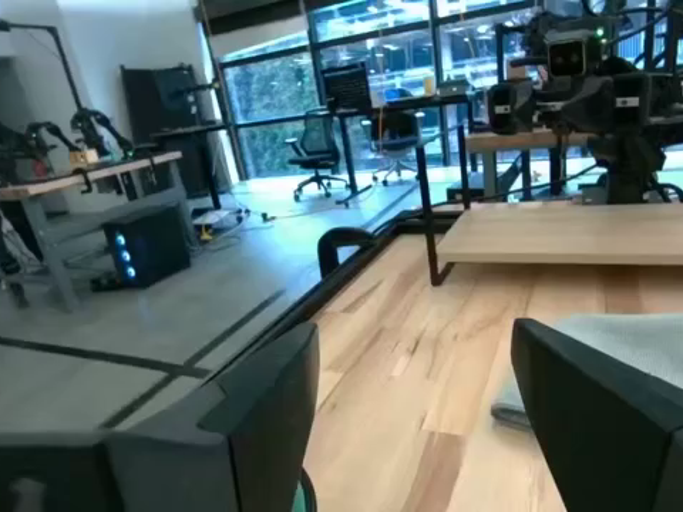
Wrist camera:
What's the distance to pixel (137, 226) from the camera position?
~330.6 centimeters
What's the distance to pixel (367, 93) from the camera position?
~438.8 centimeters
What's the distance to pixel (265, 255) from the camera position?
~369.8 centimeters
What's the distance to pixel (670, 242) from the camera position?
~48.7 centimeters
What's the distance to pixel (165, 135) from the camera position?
~401.8 centimeters
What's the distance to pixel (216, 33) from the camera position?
~526.6 centimeters
